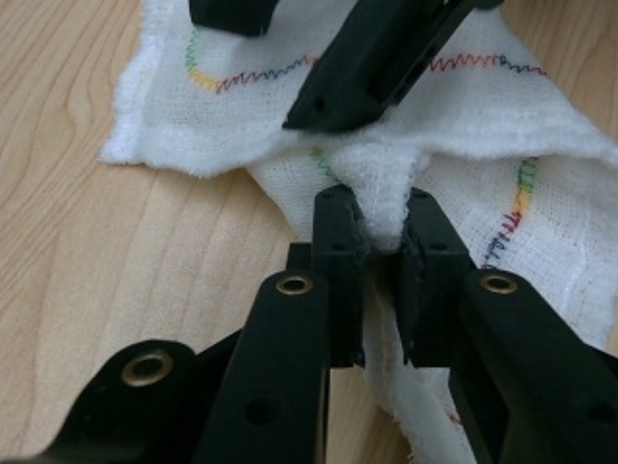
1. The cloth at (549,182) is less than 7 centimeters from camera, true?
nope
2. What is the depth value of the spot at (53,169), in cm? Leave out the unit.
13.7
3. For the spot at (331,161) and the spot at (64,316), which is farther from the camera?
spot at (64,316)
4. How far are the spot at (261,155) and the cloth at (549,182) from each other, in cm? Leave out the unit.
7.4
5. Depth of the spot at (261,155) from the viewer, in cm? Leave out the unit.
10.4
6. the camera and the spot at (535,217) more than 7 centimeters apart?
yep
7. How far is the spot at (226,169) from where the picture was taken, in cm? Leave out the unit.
11.3
